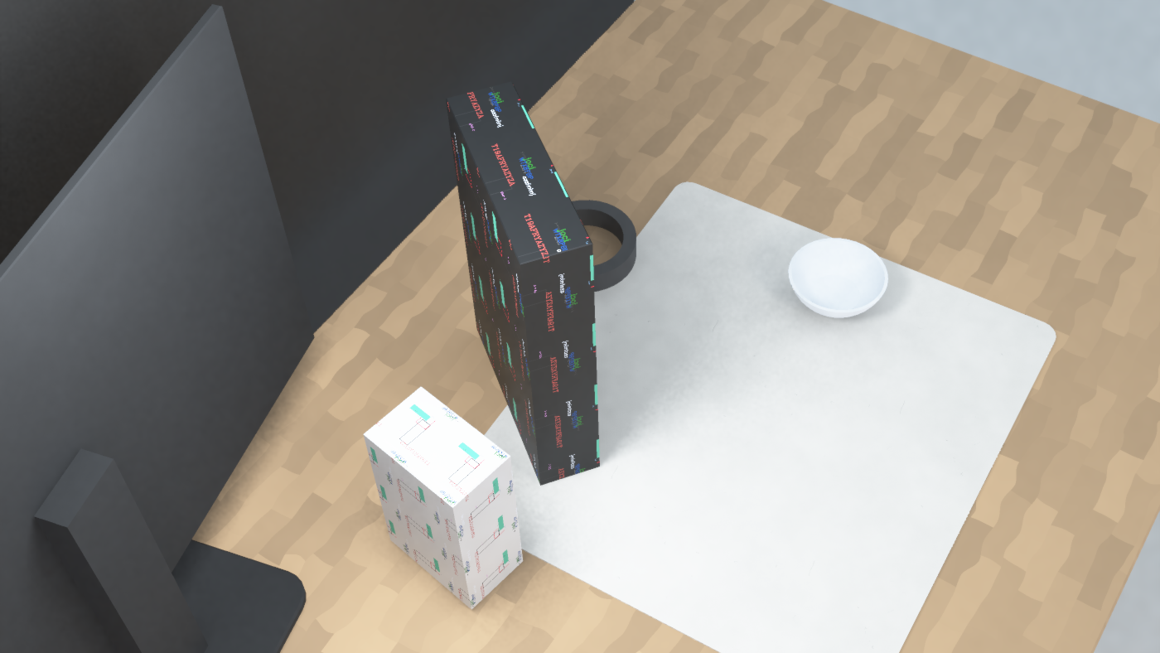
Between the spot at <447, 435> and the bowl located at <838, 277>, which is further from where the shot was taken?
The bowl located at <838, 277>.
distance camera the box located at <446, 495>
1.054 m.
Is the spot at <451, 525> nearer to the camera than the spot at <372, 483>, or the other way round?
The spot at <451, 525>.
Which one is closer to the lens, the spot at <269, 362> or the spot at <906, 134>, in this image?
The spot at <269, 362>.
